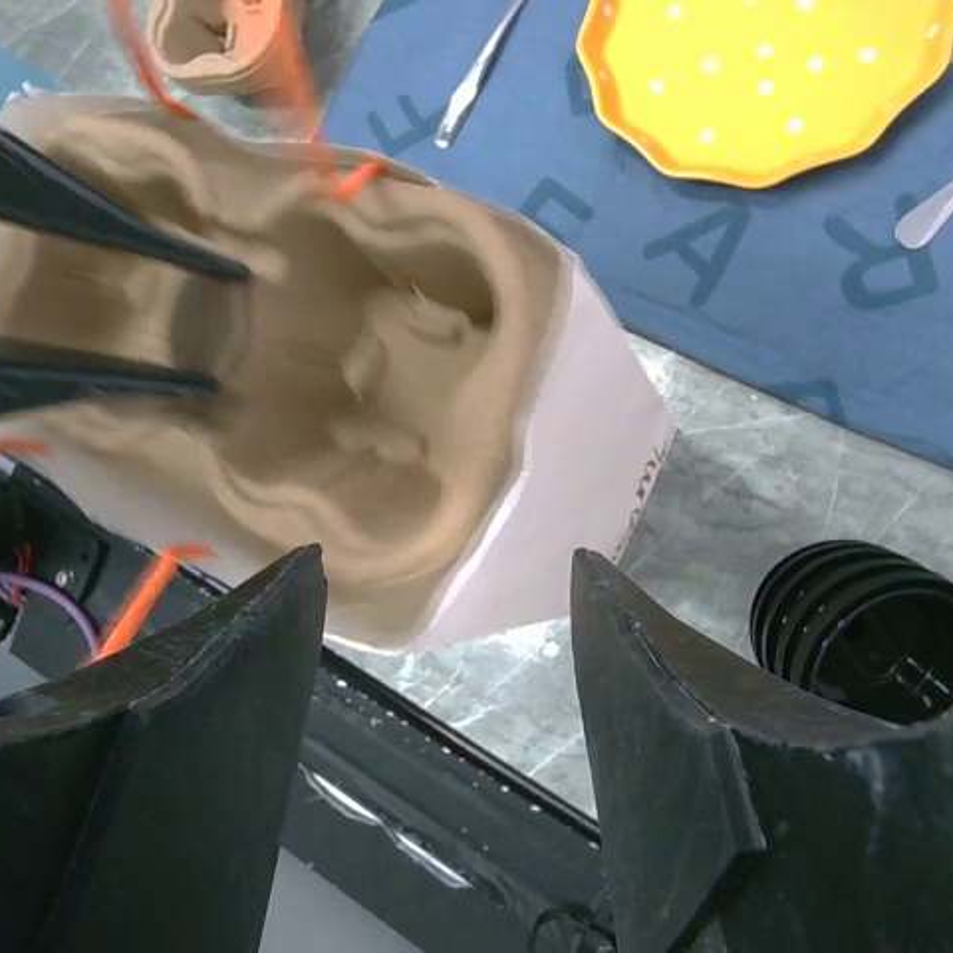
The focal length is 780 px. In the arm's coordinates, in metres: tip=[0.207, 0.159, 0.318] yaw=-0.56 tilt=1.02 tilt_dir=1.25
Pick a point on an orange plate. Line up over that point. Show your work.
Orange plate: at (749, 94)
Spot straight below the gripper: (669, 557)
Offset right in the picture ~ 0.052 m
Offset up in the picture ~ 0.254 m
Picture right, in the arm's axes = (cos(yaw), sin(yaw)) = (cos(-0.56), sin(-0.56)) = (0.847, -0.531)
Picture up, in the arm's axes = (-sin(yaw), cos(yaw)) = (0.531, 0.847)
Move = offset right * picture right + offset up * picture up = 0.052 * (0.847, -0.531) + 0.254 * (0.531, 0.847) = (0.179, 0.188) m
Target = tip + move = (0.207, 0.159) + (0.179, 0.188) = (0.386, 0.347) m
Length of the move = sqrt(0.179**2 + 0.188**2) = 0.260 m
Lined up already (within 0.02 m)? 0.260 >= 0.02, so no
